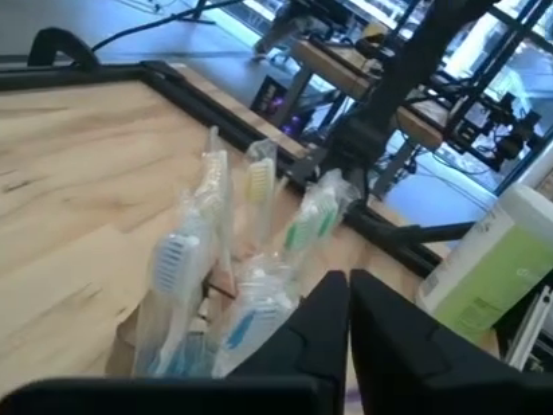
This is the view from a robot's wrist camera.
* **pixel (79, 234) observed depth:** 0.42 metres
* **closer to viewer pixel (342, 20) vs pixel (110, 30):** pixel (110, 30)
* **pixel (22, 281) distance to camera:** 0.35 metres
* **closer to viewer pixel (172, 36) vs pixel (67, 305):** pixel (67, 305)
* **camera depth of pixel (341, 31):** 4.27 metres
